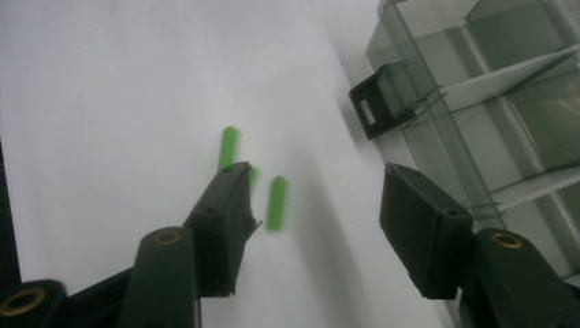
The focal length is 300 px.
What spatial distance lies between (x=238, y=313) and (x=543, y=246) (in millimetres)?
148

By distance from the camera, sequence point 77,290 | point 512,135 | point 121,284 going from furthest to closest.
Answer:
point 512,135 > point 77,290 > point 121,284

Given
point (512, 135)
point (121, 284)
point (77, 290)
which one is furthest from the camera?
point (512, 135)

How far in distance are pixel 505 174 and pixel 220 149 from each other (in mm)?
144

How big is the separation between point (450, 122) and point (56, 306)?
12.4 centimetres

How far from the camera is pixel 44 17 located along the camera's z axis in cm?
16.0

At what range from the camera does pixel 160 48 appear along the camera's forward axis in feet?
0.521

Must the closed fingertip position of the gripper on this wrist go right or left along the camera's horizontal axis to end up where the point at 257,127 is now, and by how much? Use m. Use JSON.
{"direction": "left", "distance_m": 0.025}

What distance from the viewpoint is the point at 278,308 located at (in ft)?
0.433

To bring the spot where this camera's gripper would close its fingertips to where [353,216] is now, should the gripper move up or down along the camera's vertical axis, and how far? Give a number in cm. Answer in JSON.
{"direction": "down", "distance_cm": 1.9}

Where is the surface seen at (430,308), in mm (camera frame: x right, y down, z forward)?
(64, 66, 135)

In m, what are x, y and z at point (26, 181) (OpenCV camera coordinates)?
(-0.125, 0.008, 0.141)

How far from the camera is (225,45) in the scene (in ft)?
0.528

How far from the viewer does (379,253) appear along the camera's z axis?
139 mm

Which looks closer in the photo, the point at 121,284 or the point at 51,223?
the point at 121,284

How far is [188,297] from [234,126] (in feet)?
0.363

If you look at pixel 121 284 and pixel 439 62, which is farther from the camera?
pixel 439 62

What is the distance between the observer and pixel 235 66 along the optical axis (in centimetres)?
15.8

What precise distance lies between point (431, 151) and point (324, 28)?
0.090 metres

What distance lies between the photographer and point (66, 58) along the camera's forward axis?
0.155 meters

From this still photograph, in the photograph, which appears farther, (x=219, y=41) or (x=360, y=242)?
(x=219, y=41)

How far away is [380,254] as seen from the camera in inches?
5.48

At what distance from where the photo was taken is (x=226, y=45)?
0.161 metres

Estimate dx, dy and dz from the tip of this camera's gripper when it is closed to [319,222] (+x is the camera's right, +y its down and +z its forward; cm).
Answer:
(0.5, 2.1, 2.9)

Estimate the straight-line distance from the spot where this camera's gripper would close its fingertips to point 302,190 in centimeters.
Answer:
3.3

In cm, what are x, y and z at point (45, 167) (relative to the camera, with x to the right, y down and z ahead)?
(-11.8, 0.2, 14.3)

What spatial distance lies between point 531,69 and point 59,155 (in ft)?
0.718
